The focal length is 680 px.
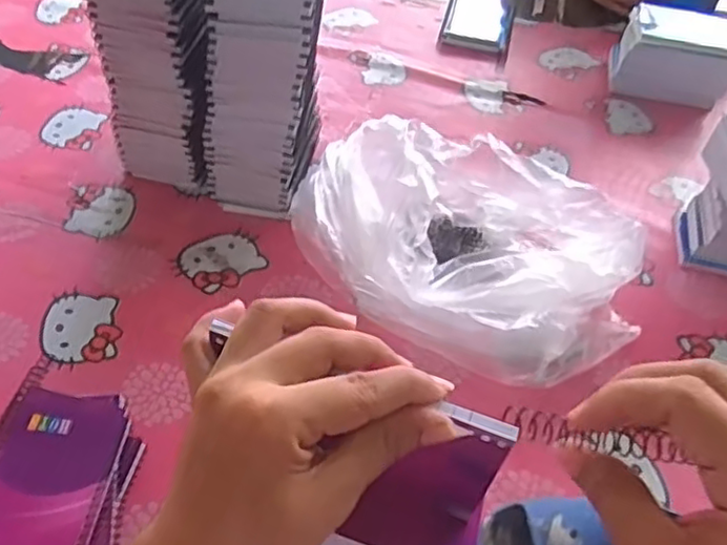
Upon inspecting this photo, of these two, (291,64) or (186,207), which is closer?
(291,64)

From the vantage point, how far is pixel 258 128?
659 millimetres

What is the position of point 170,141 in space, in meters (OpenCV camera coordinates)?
(-0.206, -0.140, 0.707)

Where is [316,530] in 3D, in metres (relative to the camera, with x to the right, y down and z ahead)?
(-0.017, 0.091, 0.240)

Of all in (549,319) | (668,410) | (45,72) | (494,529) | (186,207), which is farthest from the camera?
(45,72)

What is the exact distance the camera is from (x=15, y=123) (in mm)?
805

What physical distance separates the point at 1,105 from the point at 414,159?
0.552m

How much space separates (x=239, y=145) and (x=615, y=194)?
446 millimetres

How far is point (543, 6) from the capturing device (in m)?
1.118

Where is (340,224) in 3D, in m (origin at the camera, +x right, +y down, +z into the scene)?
(-0.024, -0.047, 0.665)

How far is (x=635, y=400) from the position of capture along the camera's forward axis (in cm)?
24.7

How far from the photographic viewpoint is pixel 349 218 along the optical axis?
65.8cm

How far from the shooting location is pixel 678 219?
31.78 inches

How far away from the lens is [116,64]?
2.144ft

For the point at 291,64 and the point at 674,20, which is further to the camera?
the point at 674,20

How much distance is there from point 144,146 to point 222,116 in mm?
125

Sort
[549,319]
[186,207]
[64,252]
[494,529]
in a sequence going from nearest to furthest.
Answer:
[494,529]
[549,319]
[64,252]
[186,207]

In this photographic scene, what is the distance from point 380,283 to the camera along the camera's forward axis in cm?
60.7

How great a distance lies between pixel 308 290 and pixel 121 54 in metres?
0.296

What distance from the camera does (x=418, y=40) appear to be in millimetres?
1016

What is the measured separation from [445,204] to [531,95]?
31.5 cm

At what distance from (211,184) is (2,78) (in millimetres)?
386

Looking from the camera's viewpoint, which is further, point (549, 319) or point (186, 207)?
point (186, 207)
